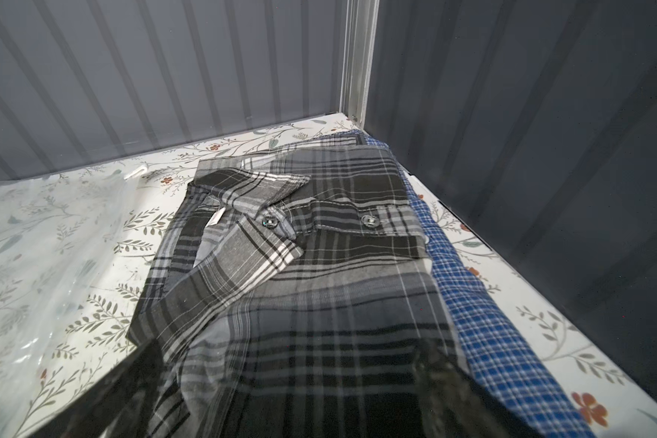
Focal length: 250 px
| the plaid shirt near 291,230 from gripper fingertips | 13.2 cm. |
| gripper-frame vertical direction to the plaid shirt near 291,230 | Down. |
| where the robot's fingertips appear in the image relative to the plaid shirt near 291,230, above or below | Below. |
